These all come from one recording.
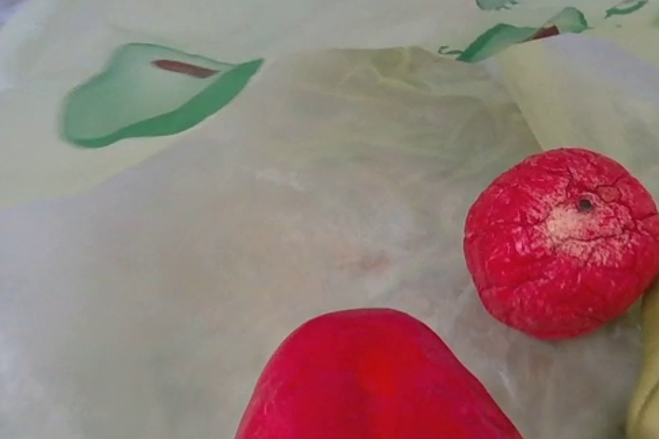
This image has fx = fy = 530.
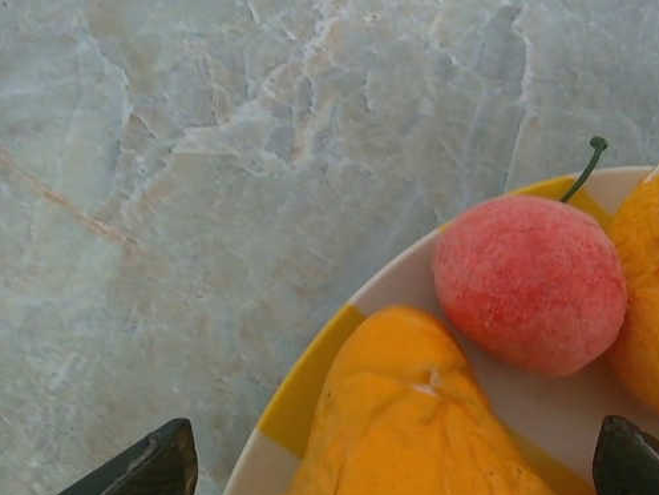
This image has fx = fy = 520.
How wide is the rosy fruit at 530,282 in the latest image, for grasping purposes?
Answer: 4cm wide.
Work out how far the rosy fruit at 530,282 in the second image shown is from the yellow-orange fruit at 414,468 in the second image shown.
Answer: approx 4cm
